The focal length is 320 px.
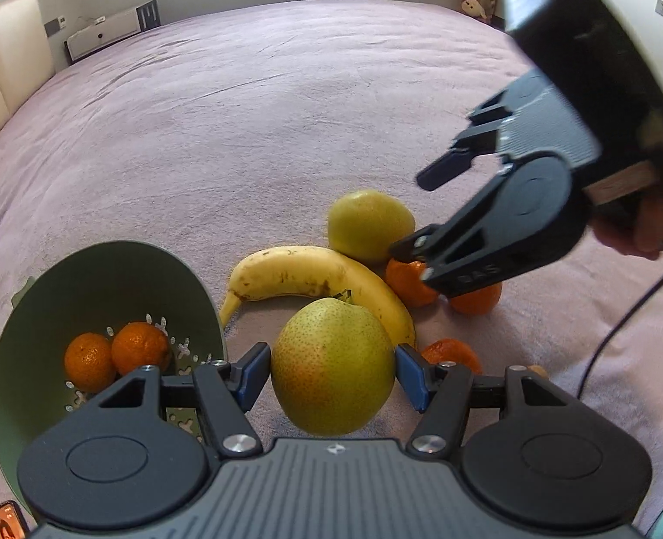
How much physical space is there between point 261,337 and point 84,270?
14.7 centimetres

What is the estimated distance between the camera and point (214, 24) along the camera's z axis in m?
0.830

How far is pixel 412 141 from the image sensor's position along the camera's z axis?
1.212 ft

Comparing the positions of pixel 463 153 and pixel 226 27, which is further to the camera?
pixel 226 27

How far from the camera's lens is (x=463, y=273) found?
0.137 m

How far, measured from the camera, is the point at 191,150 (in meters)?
0.373

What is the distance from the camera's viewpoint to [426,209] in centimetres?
30.4

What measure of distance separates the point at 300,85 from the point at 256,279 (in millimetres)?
384

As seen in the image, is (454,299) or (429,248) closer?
(429,248)

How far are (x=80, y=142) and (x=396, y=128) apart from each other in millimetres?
549

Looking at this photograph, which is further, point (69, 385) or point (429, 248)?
point (69, 385)

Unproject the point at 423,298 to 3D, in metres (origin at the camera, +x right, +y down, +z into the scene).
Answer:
(0.069, 0.021, 0.233)

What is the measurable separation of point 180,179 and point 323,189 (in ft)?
0.563

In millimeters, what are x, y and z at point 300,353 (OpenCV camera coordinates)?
(-13, 36, 135)

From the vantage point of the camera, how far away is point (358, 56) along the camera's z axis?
1.814 ft

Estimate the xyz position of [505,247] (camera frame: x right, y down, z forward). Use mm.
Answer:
(67, -9, 112)

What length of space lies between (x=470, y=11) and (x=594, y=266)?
2303 millimetres

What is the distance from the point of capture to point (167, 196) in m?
0.322

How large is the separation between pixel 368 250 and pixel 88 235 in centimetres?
31.1

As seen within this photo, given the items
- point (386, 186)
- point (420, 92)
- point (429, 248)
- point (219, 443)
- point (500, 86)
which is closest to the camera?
point (219, 443)

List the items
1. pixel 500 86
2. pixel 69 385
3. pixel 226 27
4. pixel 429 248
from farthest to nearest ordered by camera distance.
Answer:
pixel 226 27, pixel 500 86, pixel 69 385, pixel 429 248

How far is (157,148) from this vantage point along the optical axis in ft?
1.252

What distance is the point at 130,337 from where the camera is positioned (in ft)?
0.617
